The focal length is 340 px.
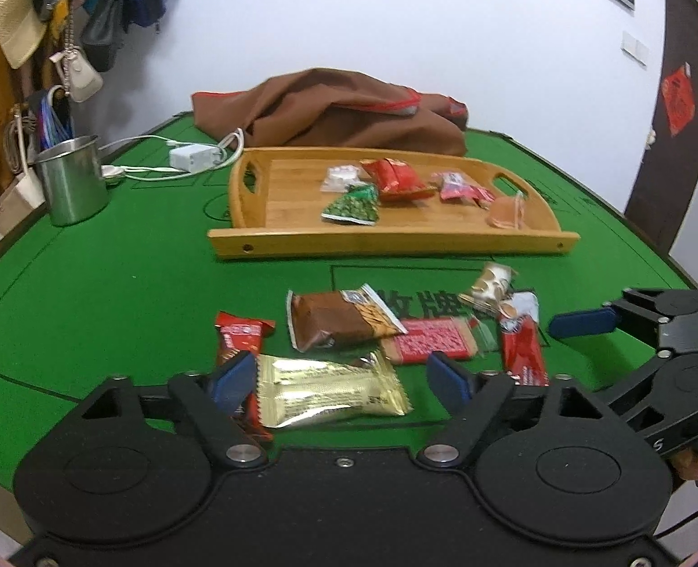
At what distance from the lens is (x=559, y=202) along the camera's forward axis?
0.490 metres

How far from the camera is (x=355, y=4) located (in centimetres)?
68.2

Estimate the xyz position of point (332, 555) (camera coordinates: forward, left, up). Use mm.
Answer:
(37, 2, -40)

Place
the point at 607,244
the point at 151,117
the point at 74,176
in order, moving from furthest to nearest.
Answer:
the point at 151,117, the point at 607,244, the point at 74,176

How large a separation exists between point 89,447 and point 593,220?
2.089 ft

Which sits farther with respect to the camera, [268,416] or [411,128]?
[411,128]

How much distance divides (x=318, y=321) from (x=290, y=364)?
0.033m

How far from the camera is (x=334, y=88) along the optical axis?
0.461 m

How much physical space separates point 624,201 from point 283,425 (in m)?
1.643

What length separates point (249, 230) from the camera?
0.257m

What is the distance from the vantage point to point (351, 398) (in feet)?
0.539

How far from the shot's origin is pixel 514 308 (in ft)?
0.765

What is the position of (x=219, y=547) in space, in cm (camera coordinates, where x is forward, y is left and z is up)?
(3.6, 1.9, -4.0)

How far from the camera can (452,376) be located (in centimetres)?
11.6

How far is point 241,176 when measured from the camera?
0.321 m

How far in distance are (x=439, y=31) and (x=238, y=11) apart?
56.9cm

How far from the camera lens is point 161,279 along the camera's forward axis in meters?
0.242

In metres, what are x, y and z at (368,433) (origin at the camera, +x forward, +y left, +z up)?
(0.162, -0.010, -0.077)

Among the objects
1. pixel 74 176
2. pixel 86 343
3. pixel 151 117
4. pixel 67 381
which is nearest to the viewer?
pixel 67 381

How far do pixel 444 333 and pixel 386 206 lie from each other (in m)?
0.184

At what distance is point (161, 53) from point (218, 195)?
0.752 meters

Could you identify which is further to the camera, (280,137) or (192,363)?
(280,137)

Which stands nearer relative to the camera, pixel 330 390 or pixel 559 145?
pixel 330 390
